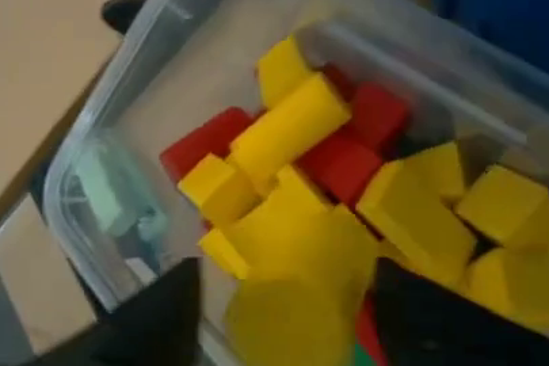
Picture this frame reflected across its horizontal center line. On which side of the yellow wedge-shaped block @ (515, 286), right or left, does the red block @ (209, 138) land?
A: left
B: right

A

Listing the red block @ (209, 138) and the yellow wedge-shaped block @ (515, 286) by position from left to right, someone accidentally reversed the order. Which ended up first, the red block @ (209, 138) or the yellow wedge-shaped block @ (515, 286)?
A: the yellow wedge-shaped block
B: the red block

A

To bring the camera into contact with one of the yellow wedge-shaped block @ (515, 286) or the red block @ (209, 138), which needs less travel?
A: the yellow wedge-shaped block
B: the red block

A

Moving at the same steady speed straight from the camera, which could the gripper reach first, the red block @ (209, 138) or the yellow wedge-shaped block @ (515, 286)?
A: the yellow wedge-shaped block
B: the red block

A

